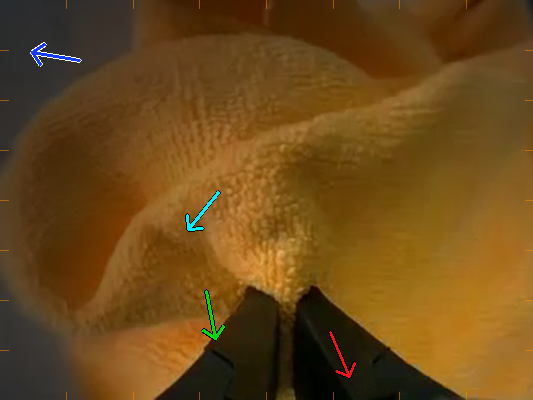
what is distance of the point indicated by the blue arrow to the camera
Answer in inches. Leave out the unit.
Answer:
10.8
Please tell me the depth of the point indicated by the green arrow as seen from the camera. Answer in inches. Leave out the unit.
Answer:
3.0
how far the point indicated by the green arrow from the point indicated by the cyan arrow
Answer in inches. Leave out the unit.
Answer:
1.2
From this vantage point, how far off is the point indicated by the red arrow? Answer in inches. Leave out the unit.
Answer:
2.6
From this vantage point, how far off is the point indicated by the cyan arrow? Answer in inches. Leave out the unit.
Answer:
4.0
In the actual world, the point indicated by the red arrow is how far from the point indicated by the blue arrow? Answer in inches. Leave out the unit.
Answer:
10.8
